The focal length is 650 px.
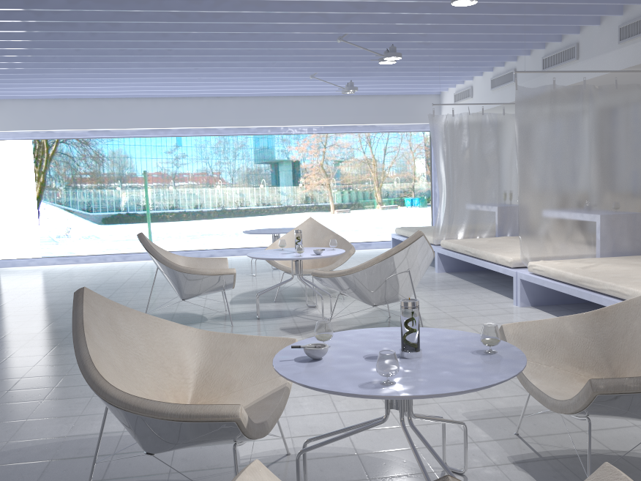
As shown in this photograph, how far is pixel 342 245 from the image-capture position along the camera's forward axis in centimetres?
649

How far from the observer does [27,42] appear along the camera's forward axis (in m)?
6.21

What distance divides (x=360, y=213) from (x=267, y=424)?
10.1 meters

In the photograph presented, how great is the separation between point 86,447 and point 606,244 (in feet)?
14.8

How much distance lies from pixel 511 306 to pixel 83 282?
5.14 meters

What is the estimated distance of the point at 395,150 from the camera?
1218cm

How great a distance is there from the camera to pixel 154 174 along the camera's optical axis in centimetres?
1162

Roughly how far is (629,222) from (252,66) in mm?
4386

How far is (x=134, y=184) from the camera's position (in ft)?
38.0

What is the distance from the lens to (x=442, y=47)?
675cm

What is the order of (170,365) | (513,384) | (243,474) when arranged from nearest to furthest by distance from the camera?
(243,474) < (170,365) < (513,384)

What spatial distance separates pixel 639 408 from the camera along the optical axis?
2088 mm

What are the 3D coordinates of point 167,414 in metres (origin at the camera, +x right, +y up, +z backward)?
(-0.45, -0.51, -1.90)

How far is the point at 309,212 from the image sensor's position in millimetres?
12049

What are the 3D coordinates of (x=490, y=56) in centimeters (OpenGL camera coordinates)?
(199, 214, -755)

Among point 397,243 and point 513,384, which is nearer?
point 513,384

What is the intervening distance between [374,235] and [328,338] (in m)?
10.1

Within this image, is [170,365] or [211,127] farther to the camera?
[211,127]

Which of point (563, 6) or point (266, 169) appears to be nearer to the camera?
point (563, 6)

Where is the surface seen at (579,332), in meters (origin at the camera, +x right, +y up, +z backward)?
(1.12, -0.40, -2.77)

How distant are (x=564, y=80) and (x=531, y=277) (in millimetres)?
2449

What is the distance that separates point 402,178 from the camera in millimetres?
12238

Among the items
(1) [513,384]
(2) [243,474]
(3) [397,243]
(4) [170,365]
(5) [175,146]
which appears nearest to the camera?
(2) [243,474]
